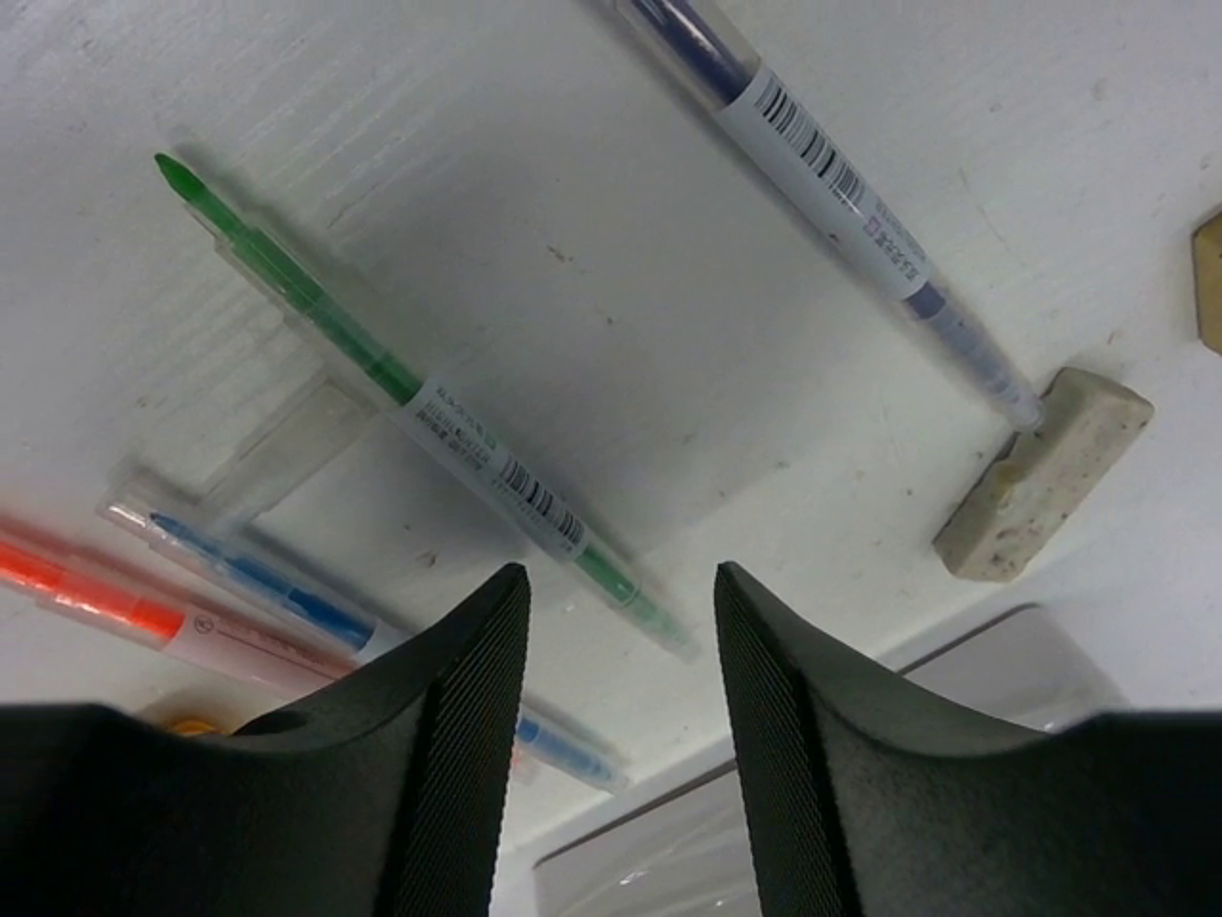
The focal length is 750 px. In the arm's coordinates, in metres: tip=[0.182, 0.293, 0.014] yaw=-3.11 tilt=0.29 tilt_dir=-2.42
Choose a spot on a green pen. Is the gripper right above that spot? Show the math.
Green pen: pixel (451, 434)
Where the gripper would land: (608, 526)
Offset right in the picture ≈ -0.028 m
Offset up in the picture ≈ 0.030 m
Picture right, in the arm's axes = (cos(yaw), sin(yaw)) = (cos(-3.11), sin(-3.11)) = (-1.000, -0.032)
Picture up, in the arm's axes = (-sin(yaw), cos(yaw)) = (0.032, -1.000)
Move = offset right × picture right + offset up × picture up = -0.028 × (-1.000, -0.032) + 0.030 × (0.032, -1.000) = (0.029, -0.029) m
Goal = tip + move = (0.182, 0.293) + (0.029, -0.029) = (0.211, 0.264) m
Distance to move = √(0.029² + (-0.029)²) = 0.041 m
Lined up (within 0.02 m)? 0.041 ≥ 0.02, so no
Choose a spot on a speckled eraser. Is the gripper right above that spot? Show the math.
Speckled eraser: pixel (1037, 482)
Where the gripper would land: (608, 526)
Offset right in the picture ≈ 0.095 m
Offset up in the picture ≈ 0.002 m
Picture right, in the arm's axes = (cos(yaw), sin(yaw)) = (cos(-3.11), sin(-3.11)) = (-1.000, -0.032)
Picture up, in the arm's axes = (-sin(yaw), cos(yaw)) = (0.032, -1.000)
Move = offset right × picture right + offset up × picture up = 0.095 × (-1.000, -0.032) + 0.002 × (0.032, -1.000) = (-0.095, -0.005) m
Goal = tip + move = (0.182, 0.293) + (-0.095, -0.005) = (0.087, 0.288) m
Distance to move = √((-0.095)² + (-0.005)²) = 0.095 m
Lined up (within 0.02 m)? 0.095 ≥ 0.02, so no
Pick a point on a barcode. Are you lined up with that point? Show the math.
Barcode: pixel (783, 113)
Where the gripper would land: (608, 526)
Offset right in the picture ≈ 0.027 m
Offset up in the picture ≈ 0.080 m
Picture right, in the arm's axes = (cos(yaw), sin(yaw)) = (cos(-3.11), sin(-3.11)) = (-1.000, -0.032)
Picture up, in the arm's axes = (-sin(yaw), cos(yaw)) = (0.032, -1.000)
Move = offset right × picture right + offset up × picture up = 0.027 × (-1.000, -0.032) + 0.080 × (0.032, -1.000) = (-0.024, -0.081) m
Goal = tip + move = (0.182, 0.293) + (-0.024, -0.081) = (0.158, 0.212) m
Distance to move = √((-0.024)² + (-0.081)²) = 0.084 m
Lined up (within 0.02 m)? 0.084 ≥ 0.02, so no
